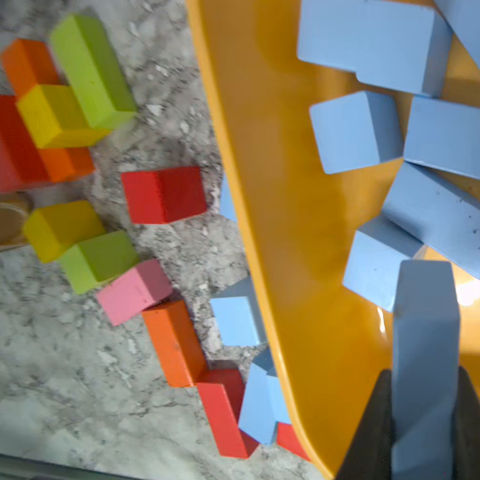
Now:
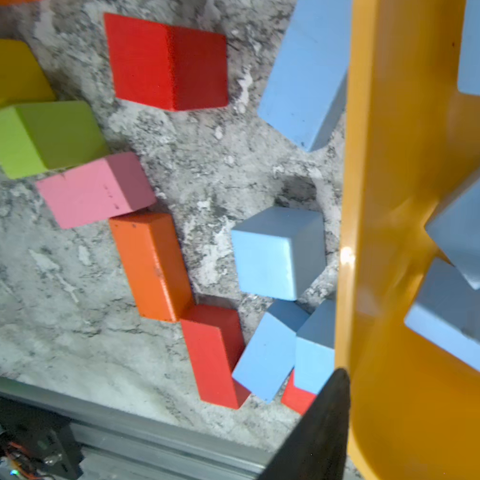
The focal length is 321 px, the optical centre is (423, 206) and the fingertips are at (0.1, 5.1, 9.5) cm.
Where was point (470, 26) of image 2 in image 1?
[314, 131]
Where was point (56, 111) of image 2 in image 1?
[103, 240]
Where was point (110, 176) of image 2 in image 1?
[138, 279]
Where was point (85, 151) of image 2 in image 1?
[123, 264]
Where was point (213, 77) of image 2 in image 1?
[194, 194]
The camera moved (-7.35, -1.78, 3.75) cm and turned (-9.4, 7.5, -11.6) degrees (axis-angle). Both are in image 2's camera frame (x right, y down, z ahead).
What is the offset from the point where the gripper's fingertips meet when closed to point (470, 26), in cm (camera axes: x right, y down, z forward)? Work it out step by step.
Same point in image 1: (314, 131)
Lens distortion: small
With the camera's turn undone = (314, 131) rotated by (9.4, -7.5, 11.6) degrees = (282, 39)
Parallax in x = 282 - 470 = -188 px
Pixels from centre = 282 - 423 = -141 px
Depth = (focal length · move right - pixels from centre · move ahead) / parallax = (321 · (-7.35) - (-141) · 3.75) / (-188) = (-2359.35 - (-528.75)) / (-188) = -1830.6 / (-188) = 9.7 cm
Right of the camera ≈ 1.4 cm
Down from the camera ≈ -5.1 cm
Offset = (right, down, depth) - fingertips = (1.4, -5.1, 9.7) - (0.1, 5.1, 9.5) = (1.3, -10.2, 0.2) cm
Would the fingertips close on that exact spot? no
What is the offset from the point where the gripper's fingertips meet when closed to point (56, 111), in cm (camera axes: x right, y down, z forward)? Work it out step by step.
Same point in image 1: (103, 240)
Lens distortion: small
With the camera's turn undone = (103, 240) rotated by (9.4, -7.5, 11.6) degrees = (6, 107)
Parallax in x = 6 - 56 = -50 px
Pixels from centre = 6 - 423 = -417 px
Depth = (focal length · move right - pixels from centre · move ahead) / parallax = (321 · (-7.35) - (-417) · 3.75) / (-50) = (-2359.35 - (-1563.75)) / (-50) = -795.6 / (-50) = 15.9 cm
Right of the camera ≈ -18.3 cm
Down from the camera ≈ -4.4 cm
Offset = (right, down, depth) - fingertips = (-18.3, -4.4, 15.9) - (0.1, 5.1, 9.5) = (-18.4, -9.5, 6.4) cm
Would the fingertips close on that exact spot? no
